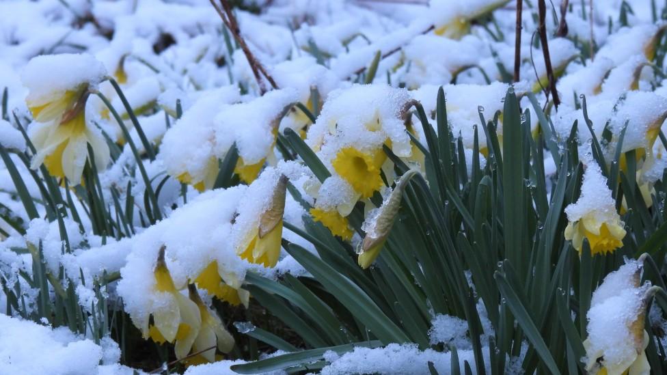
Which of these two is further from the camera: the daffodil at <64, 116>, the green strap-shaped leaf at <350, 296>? The daffodil
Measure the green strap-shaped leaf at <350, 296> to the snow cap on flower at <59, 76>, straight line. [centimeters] 27.9 cm
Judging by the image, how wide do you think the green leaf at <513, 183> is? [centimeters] 1.2 cm
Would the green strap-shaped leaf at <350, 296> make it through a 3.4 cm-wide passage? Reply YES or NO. YES
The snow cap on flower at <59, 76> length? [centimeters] 5.8 cm
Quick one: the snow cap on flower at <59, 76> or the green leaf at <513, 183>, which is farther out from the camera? The snow cap on flower
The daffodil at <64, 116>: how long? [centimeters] 8.9 cm
